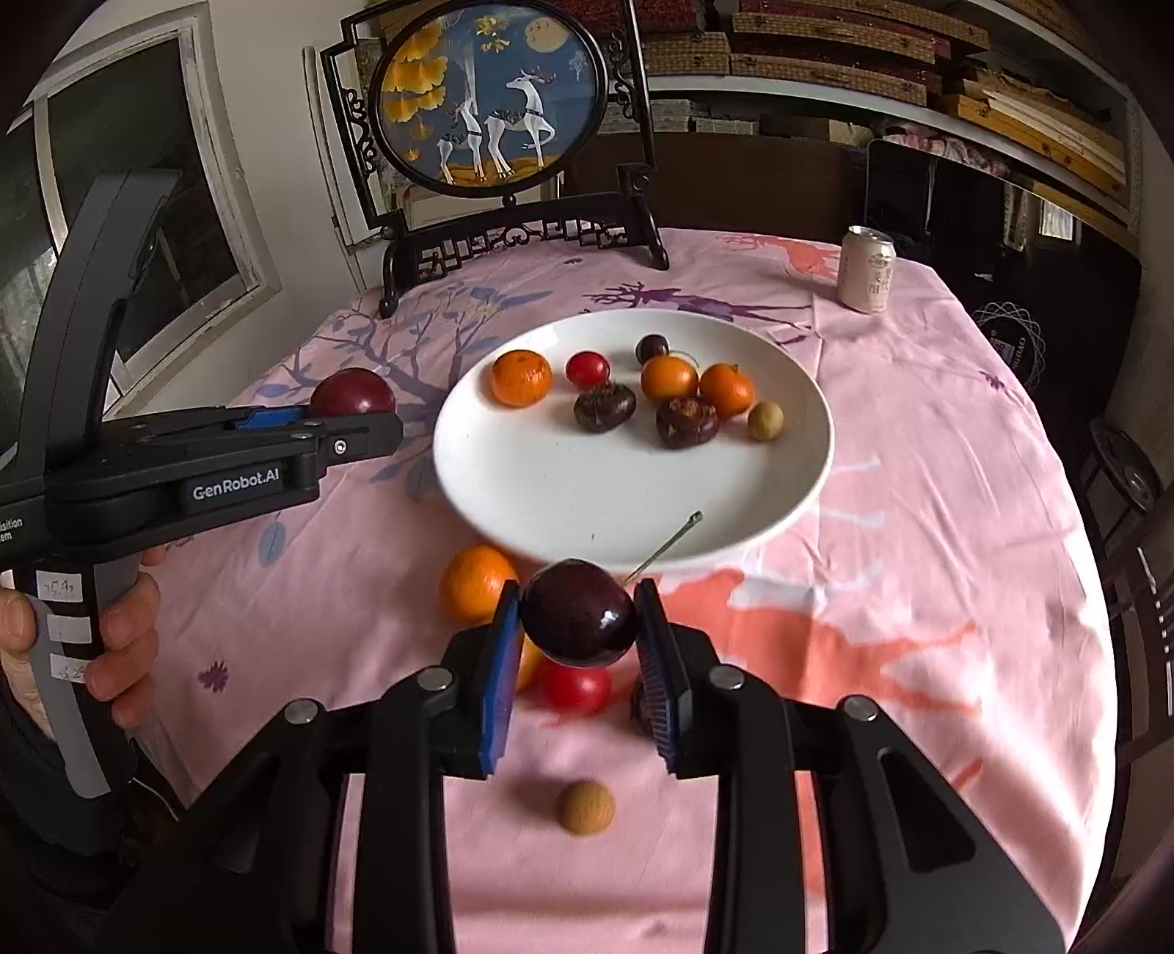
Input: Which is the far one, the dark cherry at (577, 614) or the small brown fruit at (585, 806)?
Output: the small brown fruit
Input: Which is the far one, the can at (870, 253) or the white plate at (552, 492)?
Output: the can
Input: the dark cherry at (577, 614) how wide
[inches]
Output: 1.2 inches
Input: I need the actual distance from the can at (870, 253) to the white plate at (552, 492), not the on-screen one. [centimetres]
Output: 41.3 centimetres
